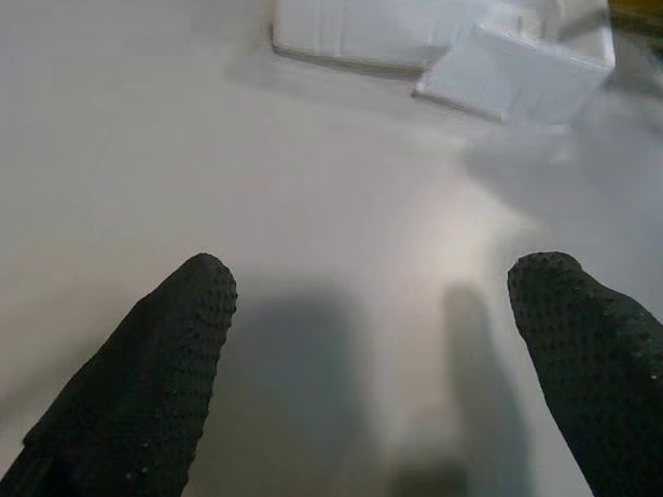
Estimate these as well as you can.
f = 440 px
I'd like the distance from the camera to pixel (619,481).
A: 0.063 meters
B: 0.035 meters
A

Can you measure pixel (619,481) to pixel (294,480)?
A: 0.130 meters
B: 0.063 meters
B

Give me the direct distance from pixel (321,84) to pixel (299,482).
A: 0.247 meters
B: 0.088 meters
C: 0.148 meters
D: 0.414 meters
C

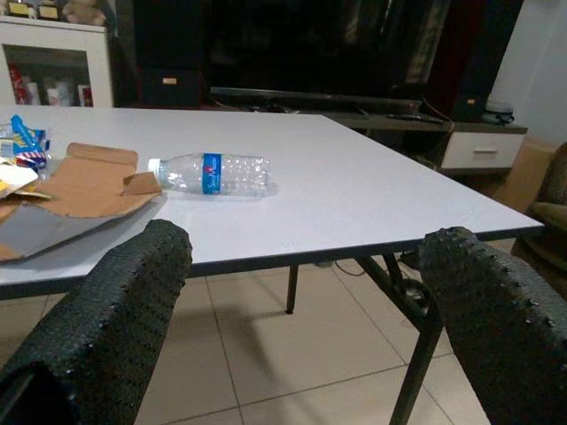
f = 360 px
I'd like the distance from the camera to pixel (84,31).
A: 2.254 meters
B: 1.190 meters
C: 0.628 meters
B

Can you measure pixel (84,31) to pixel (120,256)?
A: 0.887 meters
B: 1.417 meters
B

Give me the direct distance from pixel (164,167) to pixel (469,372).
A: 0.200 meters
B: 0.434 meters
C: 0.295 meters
B

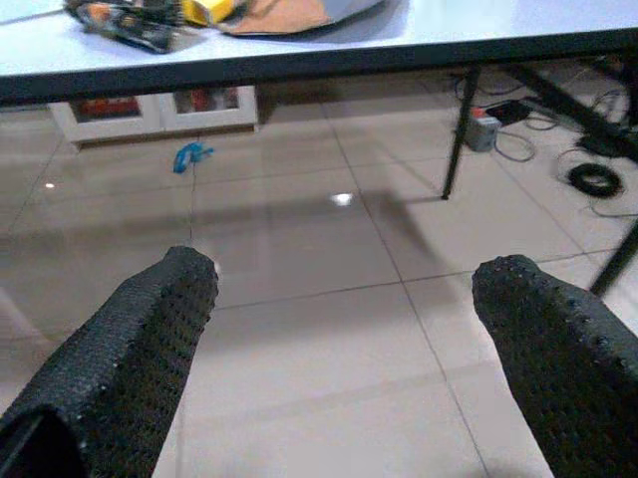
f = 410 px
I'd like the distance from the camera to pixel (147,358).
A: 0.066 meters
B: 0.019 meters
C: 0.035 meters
A

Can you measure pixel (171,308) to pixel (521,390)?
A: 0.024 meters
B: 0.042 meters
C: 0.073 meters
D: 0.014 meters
C

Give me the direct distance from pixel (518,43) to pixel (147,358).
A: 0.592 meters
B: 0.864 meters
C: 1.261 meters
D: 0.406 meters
D

